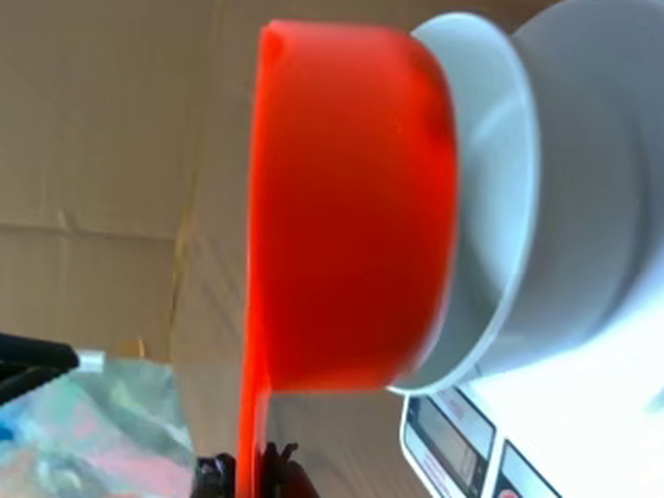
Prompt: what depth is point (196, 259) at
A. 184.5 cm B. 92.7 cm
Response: B

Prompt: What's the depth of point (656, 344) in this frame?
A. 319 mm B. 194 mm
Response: B

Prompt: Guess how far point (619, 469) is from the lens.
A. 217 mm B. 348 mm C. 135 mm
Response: A

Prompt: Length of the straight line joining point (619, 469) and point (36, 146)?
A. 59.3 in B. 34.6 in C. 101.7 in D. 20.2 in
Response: B

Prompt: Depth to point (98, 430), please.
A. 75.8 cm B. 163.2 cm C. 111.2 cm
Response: C

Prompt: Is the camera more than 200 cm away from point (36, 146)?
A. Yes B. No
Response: B

